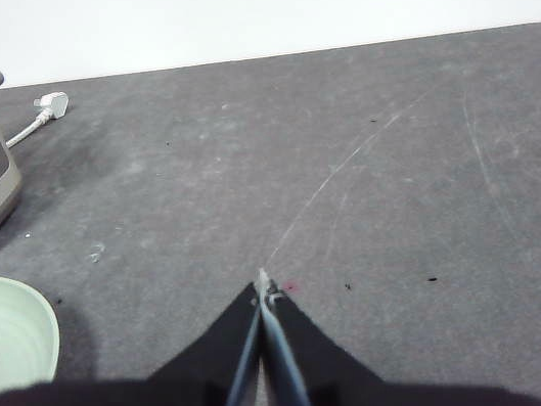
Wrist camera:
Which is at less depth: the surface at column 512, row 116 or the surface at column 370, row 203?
Between the surface at column 512, row 116 and the surface at column 370, row 203, the one that comes first in depth is the surface at column 370, row 203.
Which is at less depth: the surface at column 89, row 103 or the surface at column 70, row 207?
Between the surface at column 89, row 103 and the surface at column 70, row 207, the one that comes first in depth is the surface at column 70, row 207.
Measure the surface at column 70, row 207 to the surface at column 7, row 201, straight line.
The surface at column 70, row 207 and the surface at column 7, row 201 are 5.0 centimetres apart.
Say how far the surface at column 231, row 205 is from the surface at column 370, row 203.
Going straight from the surface at column 231, row 205 to the surface at column 370, row 203 covers 11.6 centimetres.
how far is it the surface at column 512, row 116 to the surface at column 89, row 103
The surface at column 89, row 103 lies at a distance from the surface at column 512, row 116 of about 53.7 centimetres.
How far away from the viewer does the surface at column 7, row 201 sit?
From the lens, the surface at column 7, row 201 is about 40.0 centimetres away.
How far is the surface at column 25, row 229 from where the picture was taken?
The surface at column 25, row 229 is at a depth of 40.0 centimetres.
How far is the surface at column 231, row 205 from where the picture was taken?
Relative to the camera, the surface at column 231, row 205 sits at a depth of 39.4 centimetres.
